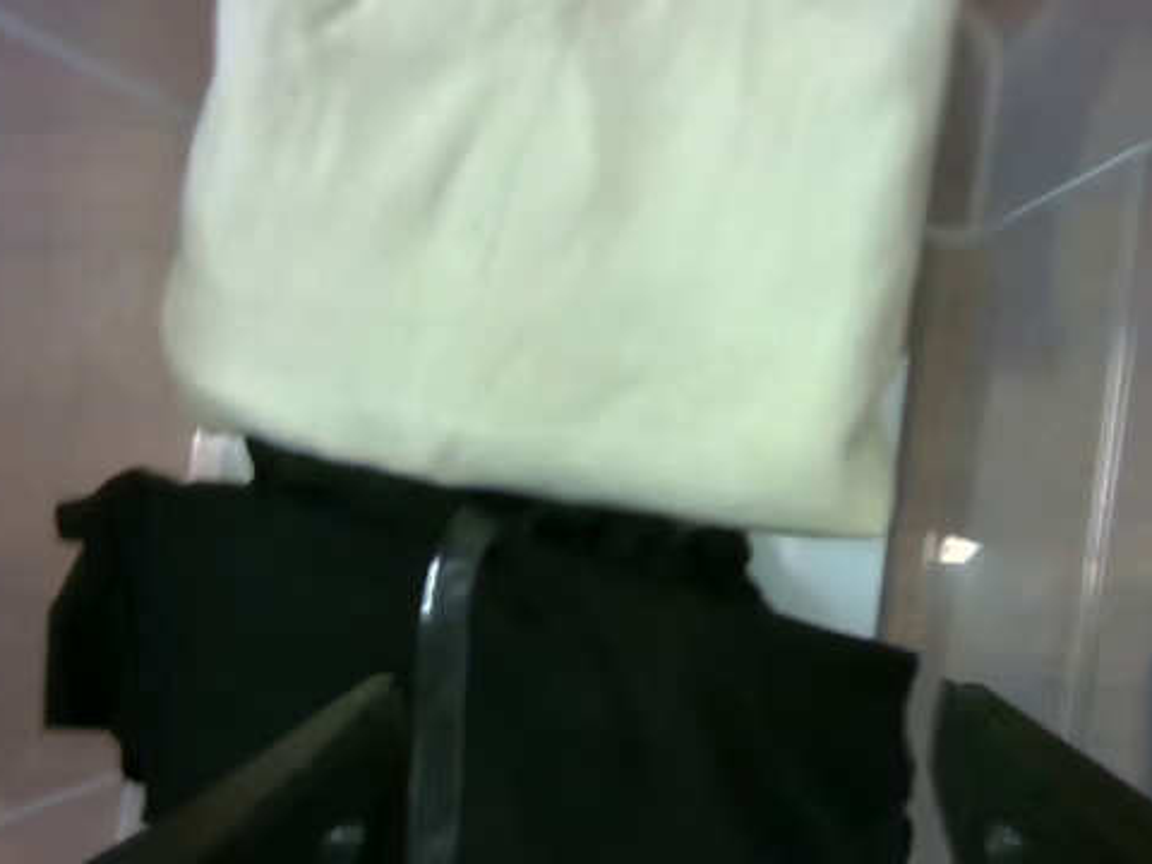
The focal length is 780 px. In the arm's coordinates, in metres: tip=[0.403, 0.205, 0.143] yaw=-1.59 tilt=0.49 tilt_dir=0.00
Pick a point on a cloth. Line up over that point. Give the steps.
Cloth: pixel (548, 243)
Where the gripper would land: (695, 602)
Gap right in the picture: about -0.036 m
Gap up in the picture: about 0.085 m
Picture right, in the arm's axes = (cos(yaw), sin(yaw)) = (cos(-1.59), sin(-1.59)) = (-0.019, -1.000)
Picture up, in the arm's axes = (-sin(yaw), cos(yaw)) = (1.000, -0.019)
Move = gap right * picture right + gap up * picture up = -0.036 * (-0.019, -1.000) + 0.085 * (1.000, -0.019) = (0.086, 0.034) m
Goal = tip + move = (0.403, 0.205) + (0.086, 0.034) = (0.489, 0.239) m
Distance to move = sqrt(0.086^2 + 0.034^2) = 0.092 m
Lined up already (within 0.02 m)? 0.092 >= 0.02, so no
